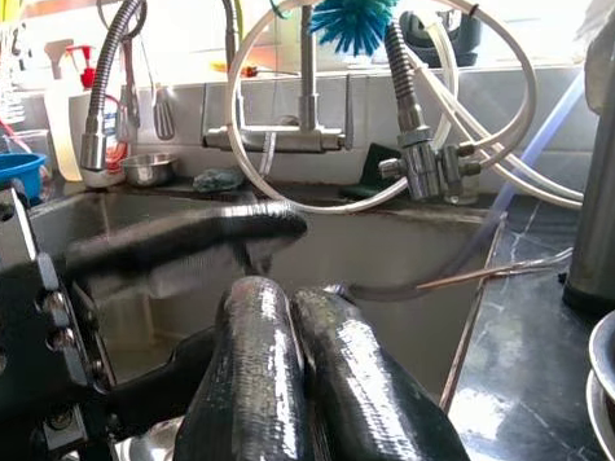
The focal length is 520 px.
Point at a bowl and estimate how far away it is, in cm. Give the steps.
Location: (152, 168)
Edge pixels: (124, 172), (174, 168)
Size in pixels = √((174 - 124)² + (172 - 168)²) = 50 px
True size ≈ 7.4 cm
Depth = focal length × true size / size in pixels = 520 × 7.4 / 50 = 77.0 cm
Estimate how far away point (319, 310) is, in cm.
8.6
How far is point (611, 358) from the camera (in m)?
0.20
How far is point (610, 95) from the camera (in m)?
0.29
